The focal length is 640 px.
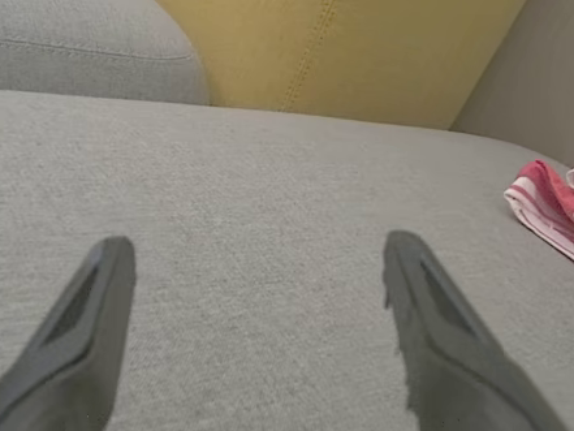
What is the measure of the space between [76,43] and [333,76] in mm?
244

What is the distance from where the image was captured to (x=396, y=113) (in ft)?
2.29

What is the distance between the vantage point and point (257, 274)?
0.782ft

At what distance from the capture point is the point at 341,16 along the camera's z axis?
58.5 cm

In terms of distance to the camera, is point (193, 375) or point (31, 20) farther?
point (31, 20)

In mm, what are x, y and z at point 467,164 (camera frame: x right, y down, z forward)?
(136, -38, 485)

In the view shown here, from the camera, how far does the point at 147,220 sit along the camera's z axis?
242mm

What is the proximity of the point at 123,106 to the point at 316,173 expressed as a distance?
0.376 feet

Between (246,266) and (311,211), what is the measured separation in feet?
0.22

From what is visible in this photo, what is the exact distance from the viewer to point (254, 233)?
0.862ft

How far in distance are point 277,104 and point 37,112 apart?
13.75 inches

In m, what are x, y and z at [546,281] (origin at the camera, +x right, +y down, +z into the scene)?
(0.133, 0.034, 0.336)

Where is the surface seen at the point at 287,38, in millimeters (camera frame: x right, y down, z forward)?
(0, -169, 604)

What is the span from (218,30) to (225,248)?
46.2 centimetres

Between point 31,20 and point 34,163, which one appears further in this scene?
point 31,20

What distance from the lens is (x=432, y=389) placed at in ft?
0.27

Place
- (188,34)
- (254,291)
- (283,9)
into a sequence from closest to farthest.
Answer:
(254,291)
(283,9)
(188,34)

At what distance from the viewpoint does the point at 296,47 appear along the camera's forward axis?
23.71 inches

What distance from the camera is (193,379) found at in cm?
18.3

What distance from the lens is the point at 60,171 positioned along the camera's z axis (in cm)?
25.2

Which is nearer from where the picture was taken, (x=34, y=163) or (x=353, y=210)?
(x=34, y=163)

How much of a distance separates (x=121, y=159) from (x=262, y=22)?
0.37 metres

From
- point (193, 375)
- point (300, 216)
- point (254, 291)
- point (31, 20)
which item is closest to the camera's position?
point (193, 375)
